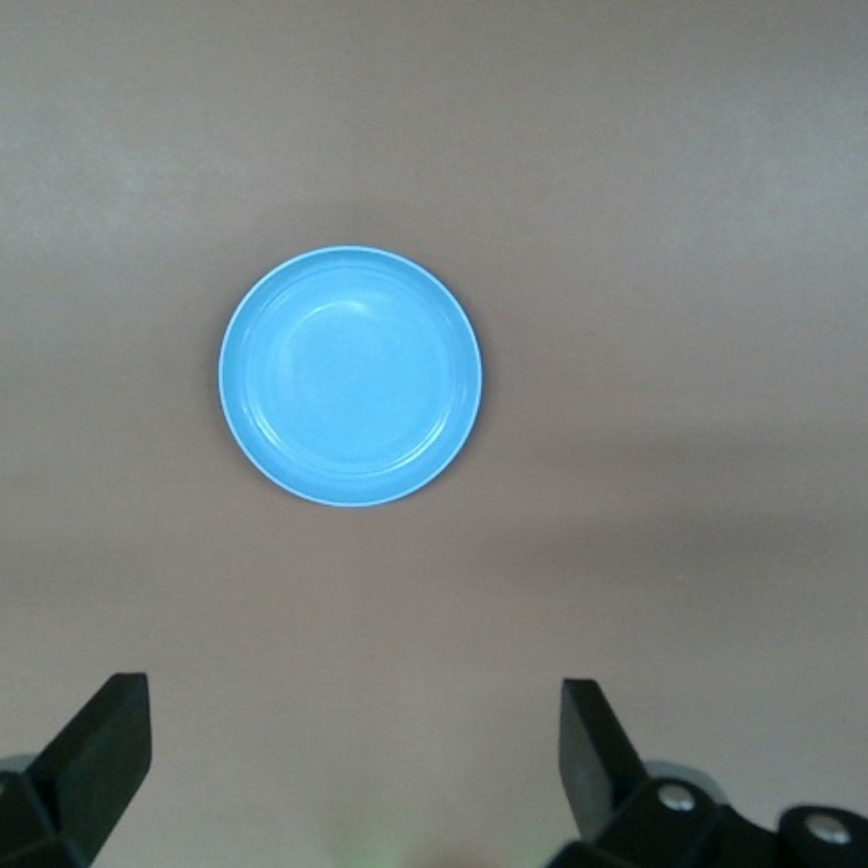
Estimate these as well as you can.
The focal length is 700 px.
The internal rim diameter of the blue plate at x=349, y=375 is 0.185 m.
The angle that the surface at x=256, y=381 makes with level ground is 19°.
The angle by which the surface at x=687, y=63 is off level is 0°.
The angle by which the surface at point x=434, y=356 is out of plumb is 87°.
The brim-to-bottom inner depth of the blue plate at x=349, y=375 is 0.015 m.
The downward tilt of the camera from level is 80°.
